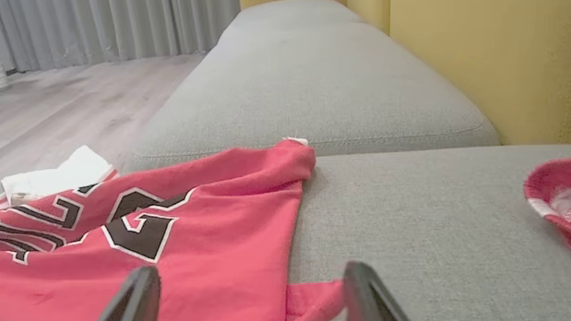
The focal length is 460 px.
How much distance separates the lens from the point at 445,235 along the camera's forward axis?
308mm

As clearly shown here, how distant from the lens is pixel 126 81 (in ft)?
9.833

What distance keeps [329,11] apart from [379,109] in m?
1.336

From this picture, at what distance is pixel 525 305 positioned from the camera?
0.244 m

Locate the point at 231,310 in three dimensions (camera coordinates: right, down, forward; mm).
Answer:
(-28, 78, 228)

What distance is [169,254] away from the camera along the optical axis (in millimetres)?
284

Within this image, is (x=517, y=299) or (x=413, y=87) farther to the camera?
(x=413, y=87)

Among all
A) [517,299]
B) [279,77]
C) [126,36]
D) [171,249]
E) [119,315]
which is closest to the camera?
[119,315]

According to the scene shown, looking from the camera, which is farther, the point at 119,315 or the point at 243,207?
the point at 243,207

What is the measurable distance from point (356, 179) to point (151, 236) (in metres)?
0.194

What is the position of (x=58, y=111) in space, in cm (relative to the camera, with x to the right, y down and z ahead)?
(-121.6, -26.8, 241.3)

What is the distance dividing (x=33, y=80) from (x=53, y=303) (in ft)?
12.027

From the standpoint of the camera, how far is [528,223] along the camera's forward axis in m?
0.321

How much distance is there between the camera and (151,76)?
9.934ft

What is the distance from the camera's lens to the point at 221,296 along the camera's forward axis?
23.4 cm

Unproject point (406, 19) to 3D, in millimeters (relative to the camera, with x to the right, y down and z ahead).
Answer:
(325, -375, 1349)

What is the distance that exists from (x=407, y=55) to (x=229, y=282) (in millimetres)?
869

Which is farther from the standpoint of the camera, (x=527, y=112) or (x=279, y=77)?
(x=279, y=77)

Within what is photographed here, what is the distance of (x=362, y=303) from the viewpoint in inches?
3.59

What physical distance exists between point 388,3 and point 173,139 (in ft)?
3.895

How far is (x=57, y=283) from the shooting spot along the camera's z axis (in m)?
0.254

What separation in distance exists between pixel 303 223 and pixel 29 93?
3.194 metres

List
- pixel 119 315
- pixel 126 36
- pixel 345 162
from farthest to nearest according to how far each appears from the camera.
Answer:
1. pixel 126 36
2. pixel 345 162
3. pixel 119 315
